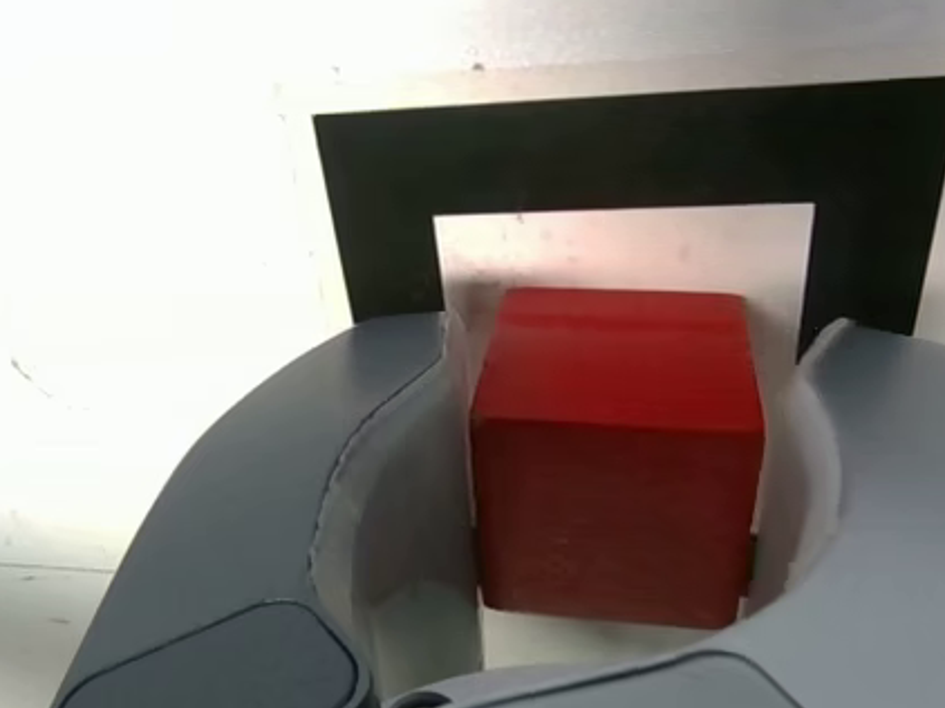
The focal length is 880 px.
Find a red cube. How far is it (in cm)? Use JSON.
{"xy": [616, 422], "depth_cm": 11.7}
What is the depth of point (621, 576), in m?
0.129
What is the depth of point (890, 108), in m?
0.126
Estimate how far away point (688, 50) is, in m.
0.127
